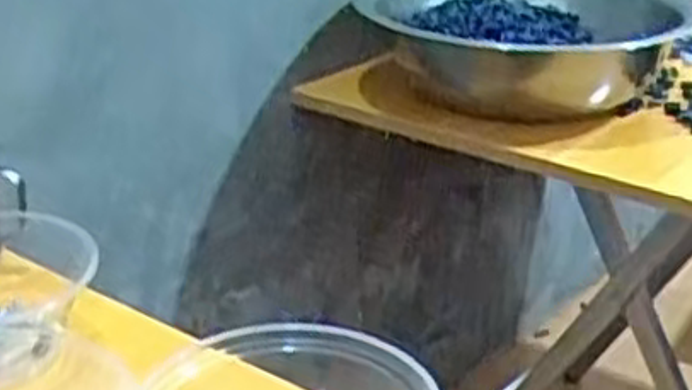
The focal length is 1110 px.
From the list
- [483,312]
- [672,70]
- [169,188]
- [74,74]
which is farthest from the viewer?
[483,312]

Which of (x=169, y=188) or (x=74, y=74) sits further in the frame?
(x=169, y=188)

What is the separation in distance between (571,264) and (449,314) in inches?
10.18

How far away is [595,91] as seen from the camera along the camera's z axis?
100.6 centimetres

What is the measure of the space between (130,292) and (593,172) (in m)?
0.40

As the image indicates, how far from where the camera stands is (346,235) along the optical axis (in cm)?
121.5

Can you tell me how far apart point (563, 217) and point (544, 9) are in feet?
1.68

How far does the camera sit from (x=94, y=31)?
2.799 feet

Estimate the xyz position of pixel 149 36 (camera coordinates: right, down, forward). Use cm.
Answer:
(-15.8, -12.7, 89.1)

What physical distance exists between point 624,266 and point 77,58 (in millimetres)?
601

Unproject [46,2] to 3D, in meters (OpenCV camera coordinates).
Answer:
(-0.219, -0.141, 0.814)

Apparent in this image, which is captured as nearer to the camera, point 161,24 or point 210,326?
point 161,24

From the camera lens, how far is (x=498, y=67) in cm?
94.6

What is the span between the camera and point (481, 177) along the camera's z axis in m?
1.35

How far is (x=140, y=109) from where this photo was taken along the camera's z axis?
3.005 ft

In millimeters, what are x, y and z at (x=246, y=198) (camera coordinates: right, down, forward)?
(-95, 3, 1065)

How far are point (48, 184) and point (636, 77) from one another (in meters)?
0.53

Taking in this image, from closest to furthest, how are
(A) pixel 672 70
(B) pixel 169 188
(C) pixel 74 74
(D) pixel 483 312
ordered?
(C) pixel 74 74
(B) pixel 169 188
(A) pixel 672 70
(D) pixel 483 312

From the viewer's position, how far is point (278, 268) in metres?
1.12

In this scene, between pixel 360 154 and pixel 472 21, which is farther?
pixel 360 154

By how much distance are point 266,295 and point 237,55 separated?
262 mm

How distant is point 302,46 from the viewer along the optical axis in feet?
3.36

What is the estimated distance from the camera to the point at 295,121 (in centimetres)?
108.3
